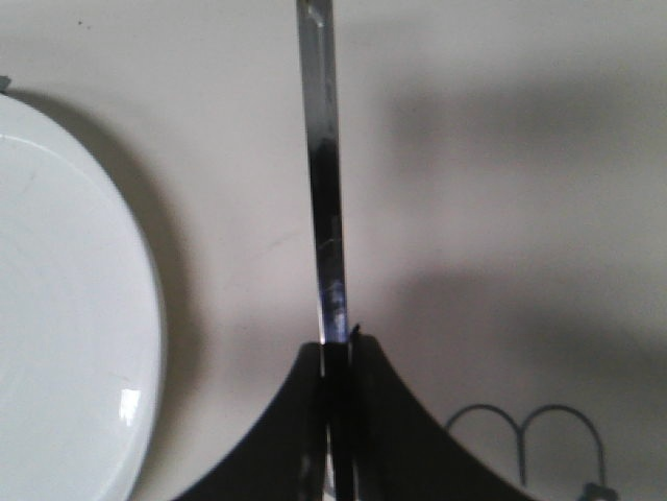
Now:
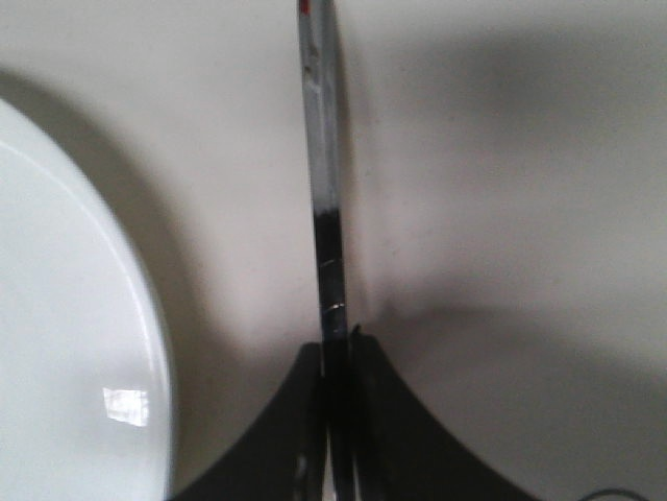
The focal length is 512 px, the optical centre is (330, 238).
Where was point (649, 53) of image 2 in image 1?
[507, 91]
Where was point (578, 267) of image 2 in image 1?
[455, 243]
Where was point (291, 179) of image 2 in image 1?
[254, 178]
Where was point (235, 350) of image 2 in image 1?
[210, 302]
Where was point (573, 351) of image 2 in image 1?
[450, 303]
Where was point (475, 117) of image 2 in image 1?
[385, 135]
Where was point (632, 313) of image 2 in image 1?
[492, 276]
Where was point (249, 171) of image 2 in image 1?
[224, 173]
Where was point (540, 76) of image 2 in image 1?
[430, 107]
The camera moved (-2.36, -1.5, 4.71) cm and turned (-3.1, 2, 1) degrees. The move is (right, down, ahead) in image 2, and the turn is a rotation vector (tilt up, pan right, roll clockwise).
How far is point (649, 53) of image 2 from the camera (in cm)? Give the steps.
In image 1: (507, 91)
Lens distortion: small
Corrected for the turn = (507, 91) rotated by (3.1, -2, -1) degrees = (487, 59)
Disparity in x = 487 - 649 = -162 px
Pixels from centre = 487 - 330 = 157 px
Depth = (focal length * move right - pixels from centre * move ahead) / disparity = (512 * (-2.36) - 157 * 4.71) / (-162) = (-1208.32 - 739.47) / (-162) = -1947.79 / (-162) = 12.0 cm
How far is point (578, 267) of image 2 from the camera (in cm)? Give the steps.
In image 1: (455, 243)
Lens distortion: small
Corrected for the turn = (455, 243) rotated by (3.1, -2, -1) degrees = (436, 213)
Disparity in x = 436 - 578 = -142 px
Pixels from centre = 436 - 330 = 106 px
Depth = (focal length * move right - pixels from centre * move ahead) / disparity = (512 * (-2.36) - 106 * 4.71) / (-142) = (-1208.32 - 499.26) / (-142) = -1707.58 / (-142) = 12.0 cm
